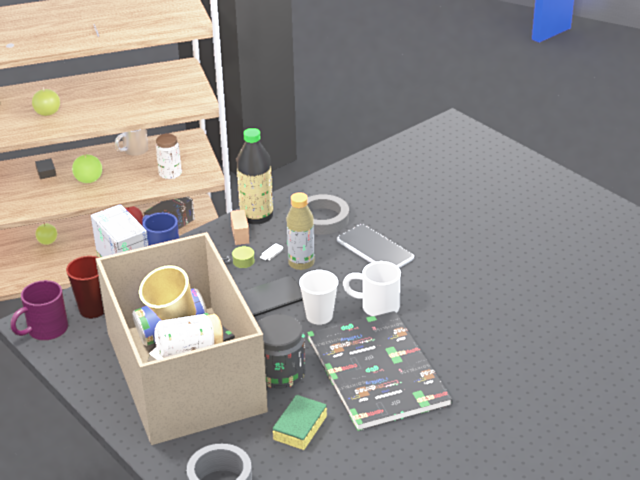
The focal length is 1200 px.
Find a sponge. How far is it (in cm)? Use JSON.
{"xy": [299, 422], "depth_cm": 195.0}
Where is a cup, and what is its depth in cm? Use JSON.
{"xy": [167, 292], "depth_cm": 201.8}
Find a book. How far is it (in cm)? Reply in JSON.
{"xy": [378, 370], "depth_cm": 206.6}
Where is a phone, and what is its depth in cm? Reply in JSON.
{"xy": [272, 295], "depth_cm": 224.8}
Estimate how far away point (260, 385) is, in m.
1.970
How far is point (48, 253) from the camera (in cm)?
345.0
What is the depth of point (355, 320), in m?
2.175
